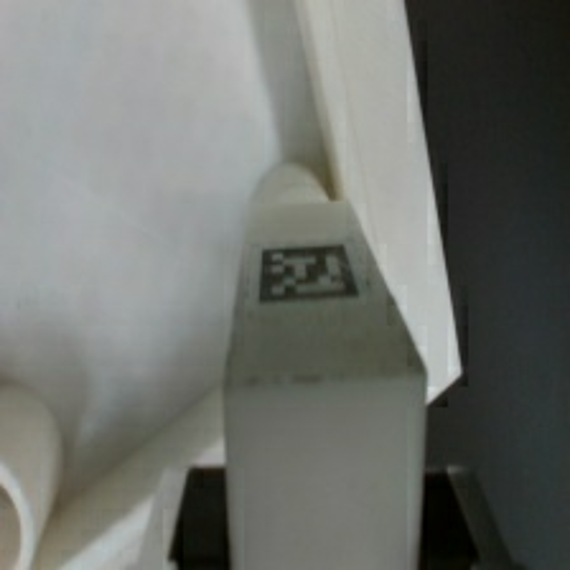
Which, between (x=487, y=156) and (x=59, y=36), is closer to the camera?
(x=59, y=36)

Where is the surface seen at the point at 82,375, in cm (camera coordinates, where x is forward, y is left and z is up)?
(15.3, 7.8, -2.0)

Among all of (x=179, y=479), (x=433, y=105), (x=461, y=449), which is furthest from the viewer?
(x=461, y=449)

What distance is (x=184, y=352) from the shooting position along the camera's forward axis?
15.7 cm

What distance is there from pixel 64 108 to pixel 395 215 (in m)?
0.112

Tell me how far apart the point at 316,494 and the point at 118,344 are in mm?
115

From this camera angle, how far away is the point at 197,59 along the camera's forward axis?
0.139 meters

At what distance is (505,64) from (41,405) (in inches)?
7.49

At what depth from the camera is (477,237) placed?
16.6 cm

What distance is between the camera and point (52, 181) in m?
0.140

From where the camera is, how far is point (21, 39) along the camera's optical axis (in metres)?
0.131

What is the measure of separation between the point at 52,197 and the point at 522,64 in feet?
0.579

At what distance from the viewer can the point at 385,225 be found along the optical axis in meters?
0.129

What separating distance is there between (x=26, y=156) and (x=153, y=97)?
0.145ft

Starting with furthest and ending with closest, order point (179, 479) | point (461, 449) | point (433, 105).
point (461, 449) > point (433, 105) > point (179, 479)

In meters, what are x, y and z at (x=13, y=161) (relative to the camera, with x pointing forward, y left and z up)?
(0.137, 0.094, 0.023)

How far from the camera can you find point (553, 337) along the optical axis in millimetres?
180

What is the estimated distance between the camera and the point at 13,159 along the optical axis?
13.7cm

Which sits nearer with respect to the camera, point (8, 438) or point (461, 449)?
point (8, 438)

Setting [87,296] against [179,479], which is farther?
[87,296]

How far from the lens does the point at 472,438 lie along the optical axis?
0.601ft

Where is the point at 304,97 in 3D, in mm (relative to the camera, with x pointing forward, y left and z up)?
(146, -5, 37)

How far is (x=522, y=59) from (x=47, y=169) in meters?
0.176
